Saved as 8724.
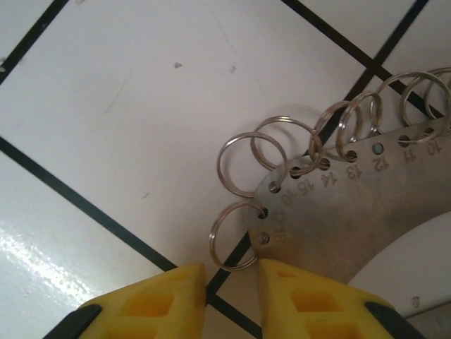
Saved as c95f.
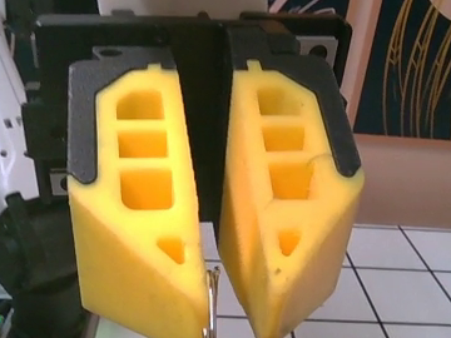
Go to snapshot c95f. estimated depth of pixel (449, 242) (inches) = 28
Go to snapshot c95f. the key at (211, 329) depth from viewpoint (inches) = 3
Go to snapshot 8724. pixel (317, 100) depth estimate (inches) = 4
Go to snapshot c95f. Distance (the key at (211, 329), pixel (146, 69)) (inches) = 3
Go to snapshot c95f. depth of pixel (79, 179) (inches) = 4
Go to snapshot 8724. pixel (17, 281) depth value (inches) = 4
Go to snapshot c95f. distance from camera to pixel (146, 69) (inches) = 5
